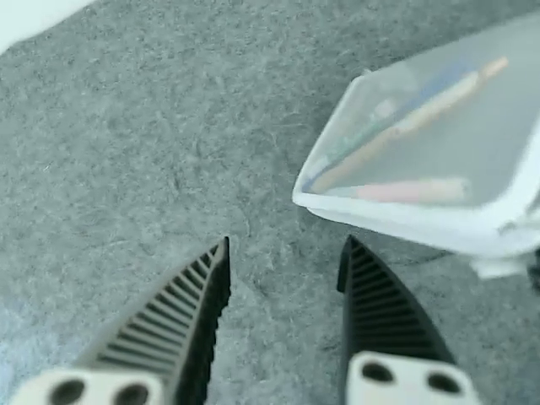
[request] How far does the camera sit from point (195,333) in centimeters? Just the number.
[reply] 9.1
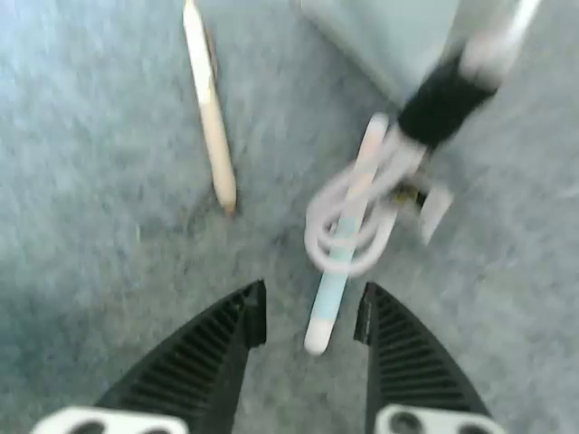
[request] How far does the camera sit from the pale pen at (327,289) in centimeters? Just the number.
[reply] 19.9
